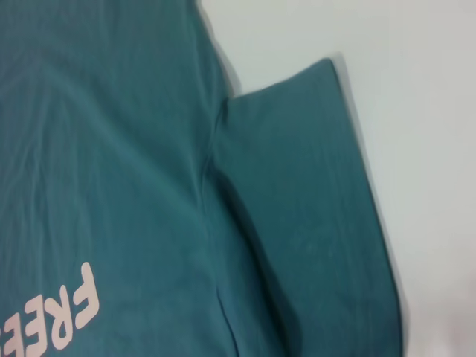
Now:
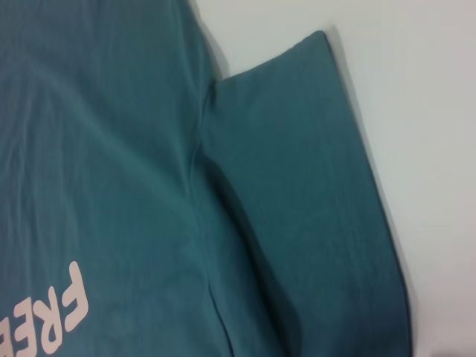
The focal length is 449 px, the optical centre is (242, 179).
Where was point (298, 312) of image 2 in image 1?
[299, 318]
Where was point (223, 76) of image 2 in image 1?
[235, 94]
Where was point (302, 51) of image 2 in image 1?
[310, 76]
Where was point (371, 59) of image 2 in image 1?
[374, 88]
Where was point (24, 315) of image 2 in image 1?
[35, 312]
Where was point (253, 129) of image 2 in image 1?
[262, 145]
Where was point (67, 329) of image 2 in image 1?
[77, 327]
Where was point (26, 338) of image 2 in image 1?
[36, 333]
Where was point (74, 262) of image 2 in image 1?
[86, 263]
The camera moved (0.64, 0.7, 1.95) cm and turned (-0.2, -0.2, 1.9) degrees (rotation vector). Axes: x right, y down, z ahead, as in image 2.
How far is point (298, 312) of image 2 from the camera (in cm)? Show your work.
Same point in image 1: (299, 318)
Lens distortion: small
Without the rotation = (299, 318) rotated by (0.2, 0.2, -1.9) degrees = (305, 314)
Parallax in x = 305 - 298 = 7 px, too small to triangulate
Depth: about 22.1 cm
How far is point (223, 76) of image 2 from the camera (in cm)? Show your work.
Same point in image 1: (235, 94)
Lens distortion: small
Without the rotation = (235, 94) rotated by (0.2, 0.2, -1.9) degrees = (234, 93)
Parallax in y = 93 - 76 = 17 px
Pixels from centre = 93 - 179 = -86 px
Depth = (focal length * move down - pixels from centre * move ahead) / parallax = (449 * 0.7 - (-86) * 1.95) / 17 = (314.3 - (-167.7)) / 17 = 482 / 17 = 28.4 cm
